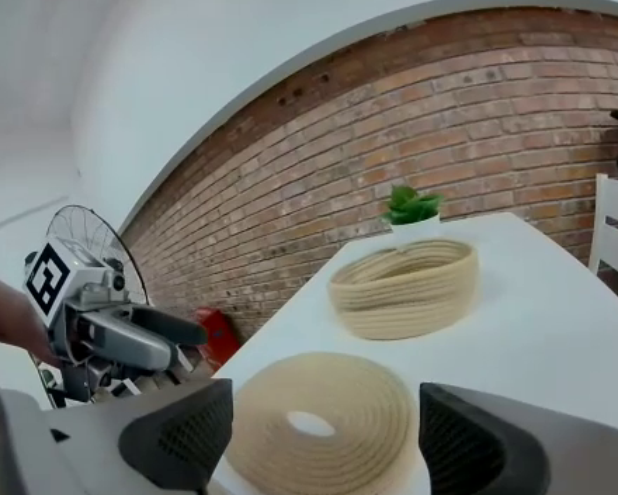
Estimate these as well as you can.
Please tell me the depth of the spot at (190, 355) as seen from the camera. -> 202.0 centimetres.
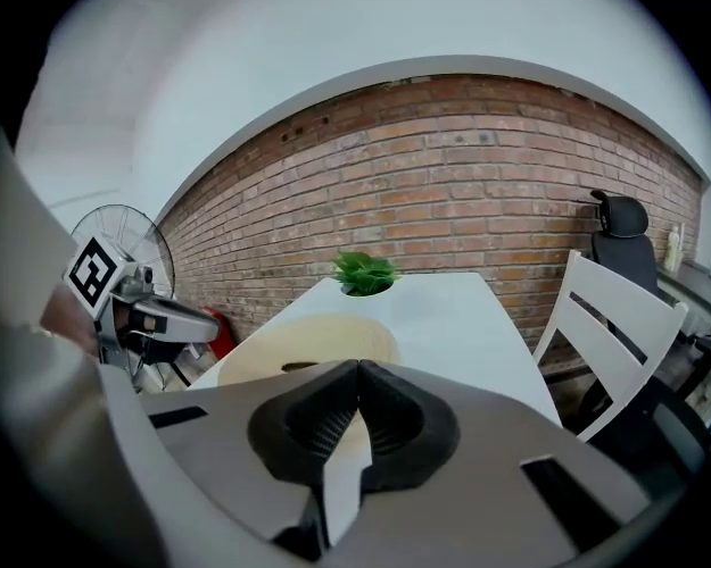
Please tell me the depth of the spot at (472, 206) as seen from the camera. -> 48.0 centimetres.
